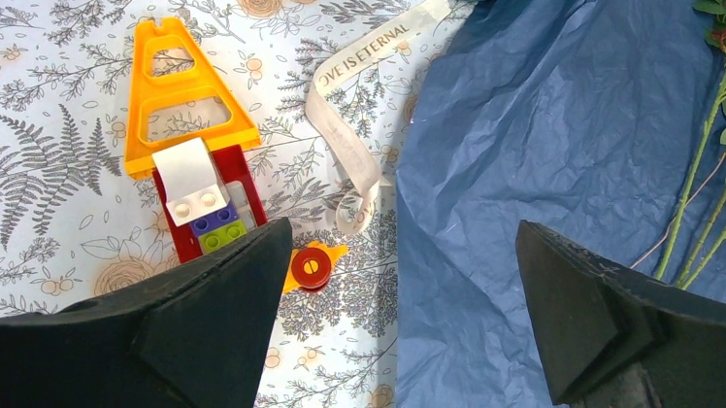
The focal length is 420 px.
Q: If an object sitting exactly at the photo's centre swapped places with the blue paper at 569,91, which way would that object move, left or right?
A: right
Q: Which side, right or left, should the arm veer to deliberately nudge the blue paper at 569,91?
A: right
